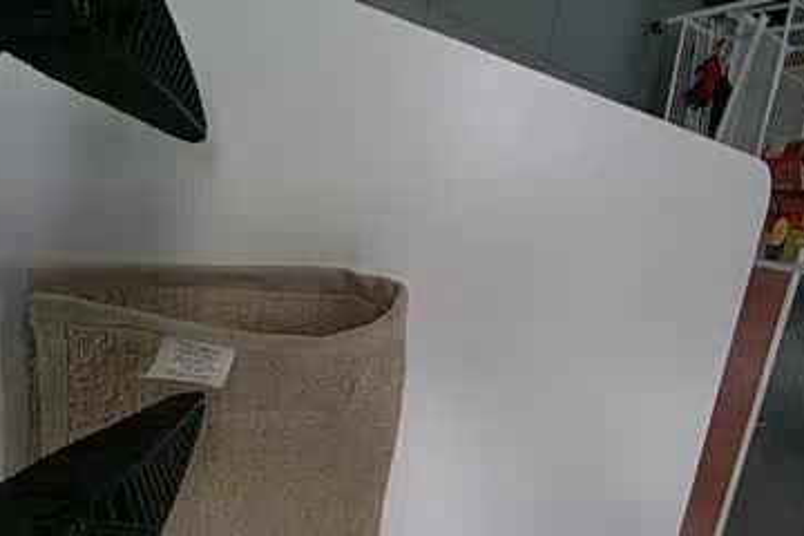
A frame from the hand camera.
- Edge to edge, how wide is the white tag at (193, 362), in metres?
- roughly 0.016 metres
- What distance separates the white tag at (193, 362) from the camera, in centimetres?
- roughly 20.2 centimetres
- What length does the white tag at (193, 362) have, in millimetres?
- roughly 29 millimetres
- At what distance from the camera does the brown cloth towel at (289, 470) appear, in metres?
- roughly 0.233 metres
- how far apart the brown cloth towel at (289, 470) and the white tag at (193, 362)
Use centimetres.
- roughly 7.4 centimetres
